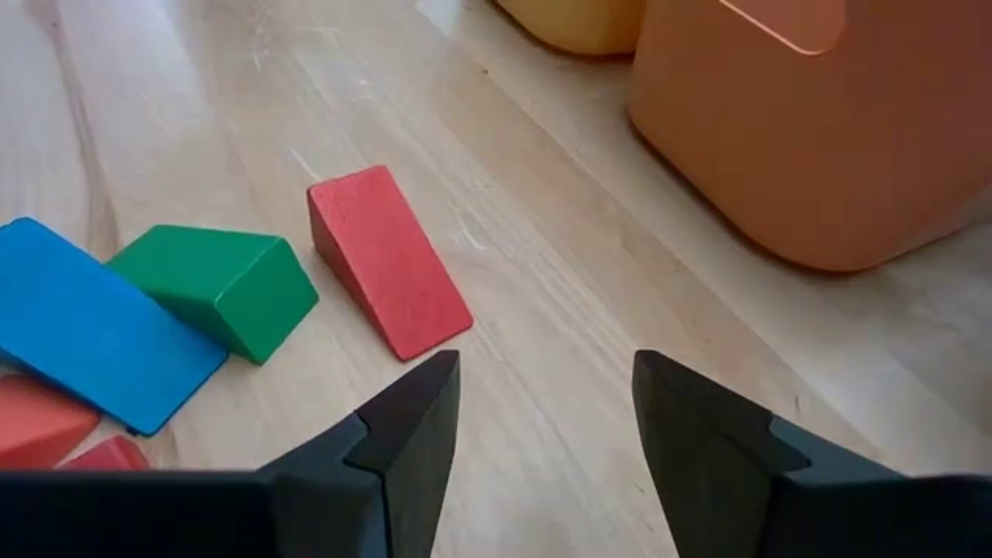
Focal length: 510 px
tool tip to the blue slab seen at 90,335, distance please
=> 11.9 cm
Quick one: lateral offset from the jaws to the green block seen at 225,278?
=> left: 8.7 cm
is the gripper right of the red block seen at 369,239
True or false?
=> true
